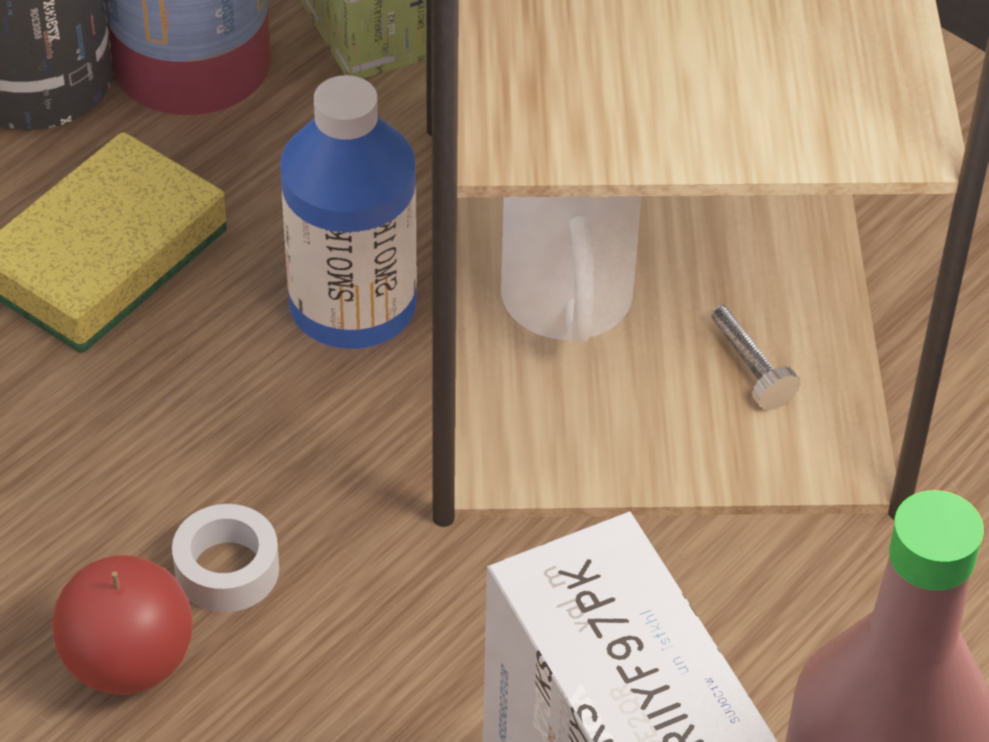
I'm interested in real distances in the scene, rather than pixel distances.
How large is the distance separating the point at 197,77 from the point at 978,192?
49.3 centimetres

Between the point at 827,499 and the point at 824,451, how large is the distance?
0.097ft

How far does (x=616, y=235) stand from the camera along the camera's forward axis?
1305mm

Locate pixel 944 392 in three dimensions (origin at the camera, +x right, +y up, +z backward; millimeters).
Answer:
(226, -11, -1344)

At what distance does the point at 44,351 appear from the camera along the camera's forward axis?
135.2cm

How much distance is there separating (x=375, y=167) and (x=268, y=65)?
8.97 inches

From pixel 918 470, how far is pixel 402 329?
275mm

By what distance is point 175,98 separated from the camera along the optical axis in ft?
4.768

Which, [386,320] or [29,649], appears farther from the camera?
[386,320]

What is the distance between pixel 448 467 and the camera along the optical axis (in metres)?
1.250

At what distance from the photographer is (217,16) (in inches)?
55.69

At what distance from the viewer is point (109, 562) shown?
120.1cm

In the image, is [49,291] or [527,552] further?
[49,291]

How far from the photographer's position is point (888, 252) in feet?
4.610

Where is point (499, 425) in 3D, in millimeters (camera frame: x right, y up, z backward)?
(2, -27, -1317)

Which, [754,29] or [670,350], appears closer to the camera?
[754,29]

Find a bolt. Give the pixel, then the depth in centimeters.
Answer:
[769, 378], 131.0 centimeters

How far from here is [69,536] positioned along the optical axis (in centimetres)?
127.7
